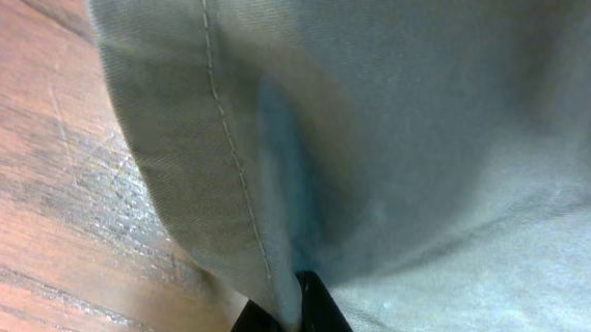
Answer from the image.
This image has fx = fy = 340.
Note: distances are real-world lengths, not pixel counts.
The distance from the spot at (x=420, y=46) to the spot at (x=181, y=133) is 0.051 metres.
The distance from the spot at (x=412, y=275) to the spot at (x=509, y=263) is 0.027 metres.
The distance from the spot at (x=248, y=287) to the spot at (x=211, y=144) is 0.038 metres.
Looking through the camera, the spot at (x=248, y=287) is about 0.085 metres away.
